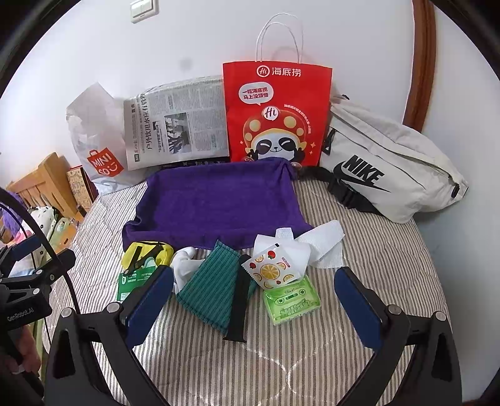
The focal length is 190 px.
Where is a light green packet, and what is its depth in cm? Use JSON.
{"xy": [292, 299], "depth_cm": 24.0}
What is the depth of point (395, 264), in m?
0.289
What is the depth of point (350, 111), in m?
0.341
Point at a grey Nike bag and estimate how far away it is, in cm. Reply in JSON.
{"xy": [384, 168], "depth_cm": 32.6}
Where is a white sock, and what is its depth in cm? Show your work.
Pixel: (184, 265)
Endpoints: (172, 258), (193, 274)
Apparent size = sqrt((193 - 172)^2 + (274 - 258)^2) = 26 px
Actual size: about 3.9 cm
Distance = focal length * actual size / apparent size = 190 * 3.9 / 26 = 28.5 cm
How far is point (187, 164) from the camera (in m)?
0.483
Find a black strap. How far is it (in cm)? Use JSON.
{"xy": [240, 302], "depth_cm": 25.4}
